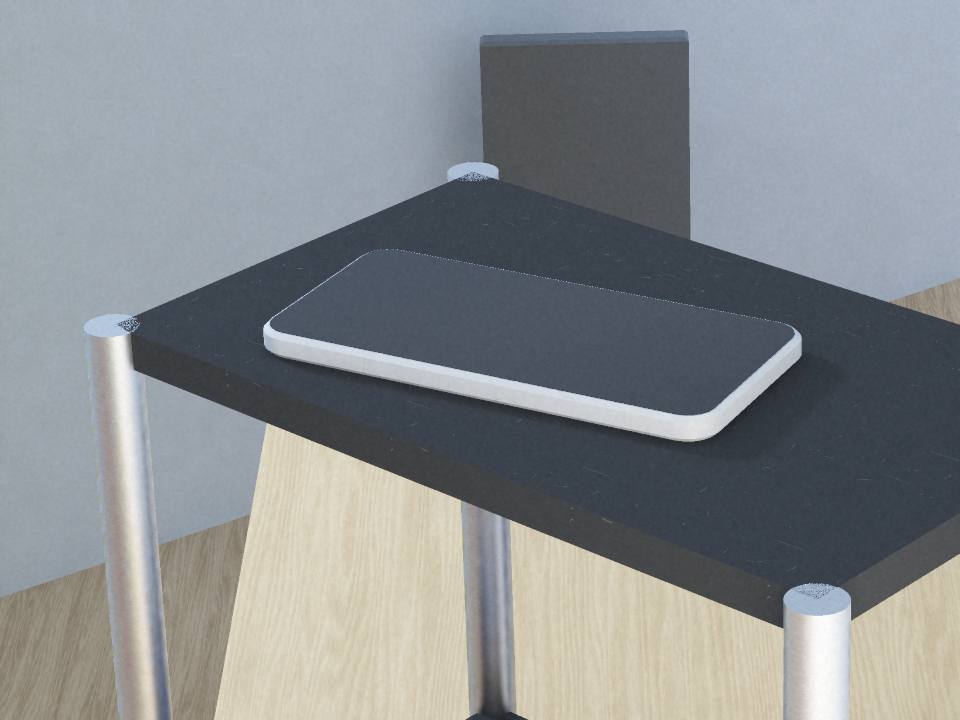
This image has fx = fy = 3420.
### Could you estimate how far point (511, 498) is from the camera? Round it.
96 centimeters

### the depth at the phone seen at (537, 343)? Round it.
102 centimeters

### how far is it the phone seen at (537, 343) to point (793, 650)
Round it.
17 centimeters

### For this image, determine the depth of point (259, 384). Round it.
102 centimeters

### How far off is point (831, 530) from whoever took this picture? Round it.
92 centimeters

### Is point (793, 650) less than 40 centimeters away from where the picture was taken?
no

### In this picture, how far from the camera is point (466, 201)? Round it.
115 centimeters

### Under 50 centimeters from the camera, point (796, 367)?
no

